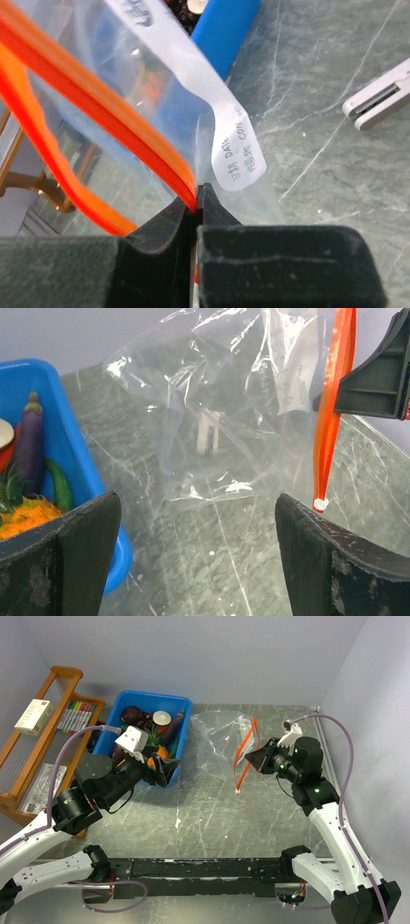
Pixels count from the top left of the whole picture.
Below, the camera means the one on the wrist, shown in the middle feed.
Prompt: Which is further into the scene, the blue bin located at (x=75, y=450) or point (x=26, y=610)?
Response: the blue bin located at (x=75, y=450)

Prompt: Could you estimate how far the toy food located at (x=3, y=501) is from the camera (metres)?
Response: 0.406 m

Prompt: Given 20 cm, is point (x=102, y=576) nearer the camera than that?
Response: yep

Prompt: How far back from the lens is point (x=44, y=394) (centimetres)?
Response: 52.5 cm

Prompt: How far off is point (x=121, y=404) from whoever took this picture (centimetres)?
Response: 65.8 cm

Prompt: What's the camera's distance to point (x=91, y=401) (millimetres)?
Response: 649 mm

